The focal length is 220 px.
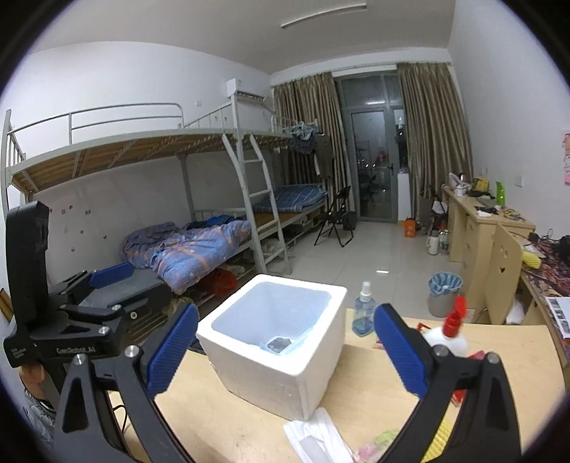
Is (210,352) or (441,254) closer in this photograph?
(210,352)

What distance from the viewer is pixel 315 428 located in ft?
0.769

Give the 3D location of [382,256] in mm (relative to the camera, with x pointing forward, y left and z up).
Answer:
(2371, -1134, -162)

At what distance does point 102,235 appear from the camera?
1.593 m

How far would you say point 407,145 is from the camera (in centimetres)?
279.0

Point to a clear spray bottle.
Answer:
(363,313)

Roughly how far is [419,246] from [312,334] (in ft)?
9.180

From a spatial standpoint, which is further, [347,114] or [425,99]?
[347,114]

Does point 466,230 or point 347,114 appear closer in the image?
point 466,230

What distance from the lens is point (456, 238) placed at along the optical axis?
1838 millimetres

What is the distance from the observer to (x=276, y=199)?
11.232 ft

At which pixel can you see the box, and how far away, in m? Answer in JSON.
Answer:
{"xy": [285, 374], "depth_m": 0.203}

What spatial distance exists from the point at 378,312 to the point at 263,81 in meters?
4.503

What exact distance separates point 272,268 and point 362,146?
254.5cm

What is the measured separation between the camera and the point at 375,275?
203.1cm

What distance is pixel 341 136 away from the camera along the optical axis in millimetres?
3235

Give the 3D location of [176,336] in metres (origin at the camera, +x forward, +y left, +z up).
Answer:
(0.083, 0.049, -0.042)

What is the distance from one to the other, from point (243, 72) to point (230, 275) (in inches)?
133.33

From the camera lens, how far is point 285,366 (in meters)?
0.209
